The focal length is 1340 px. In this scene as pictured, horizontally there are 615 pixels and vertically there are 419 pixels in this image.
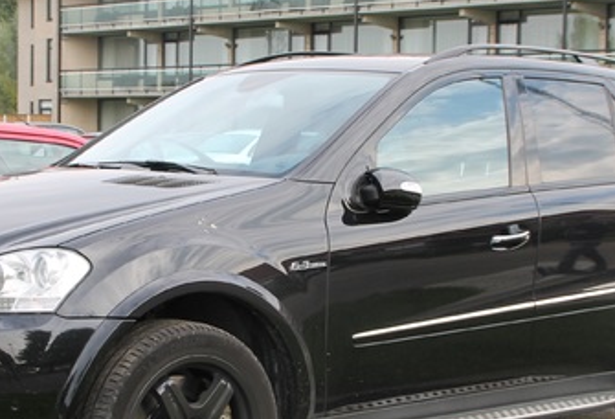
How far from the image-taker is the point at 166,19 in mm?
55998

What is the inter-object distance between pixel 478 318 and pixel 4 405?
2.06m

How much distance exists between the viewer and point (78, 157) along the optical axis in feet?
20.1

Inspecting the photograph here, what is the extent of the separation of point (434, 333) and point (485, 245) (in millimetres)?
462

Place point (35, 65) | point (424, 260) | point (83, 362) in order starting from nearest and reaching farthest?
point (83, 362)
point (424, 260)
point (35, 65)

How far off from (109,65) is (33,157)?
176ft

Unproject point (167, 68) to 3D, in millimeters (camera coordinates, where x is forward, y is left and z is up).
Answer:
(56762, 5915, 5949)

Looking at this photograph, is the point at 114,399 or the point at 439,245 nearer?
the point at 114,399

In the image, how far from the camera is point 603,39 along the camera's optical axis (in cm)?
4348

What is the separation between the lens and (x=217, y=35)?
5618cm

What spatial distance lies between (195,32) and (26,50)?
12850 millimetres

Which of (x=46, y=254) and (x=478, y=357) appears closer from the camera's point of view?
(x=46, y=254)

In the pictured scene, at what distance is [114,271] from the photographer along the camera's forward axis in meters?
4.45

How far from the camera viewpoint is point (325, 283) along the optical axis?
494 centimetres

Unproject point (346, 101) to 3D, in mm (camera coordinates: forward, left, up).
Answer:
(5533, -159, 443)

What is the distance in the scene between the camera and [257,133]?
554cm

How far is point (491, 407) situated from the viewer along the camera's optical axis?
219 inches

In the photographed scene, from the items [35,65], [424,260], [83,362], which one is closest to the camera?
[83,362]

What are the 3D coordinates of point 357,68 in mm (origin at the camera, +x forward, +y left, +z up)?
(5858, -217, 613)

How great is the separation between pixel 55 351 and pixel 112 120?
57.4 m

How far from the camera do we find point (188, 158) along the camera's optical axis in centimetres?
559

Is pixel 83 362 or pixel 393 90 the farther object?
pixel 393 90

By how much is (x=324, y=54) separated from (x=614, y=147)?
145 cm
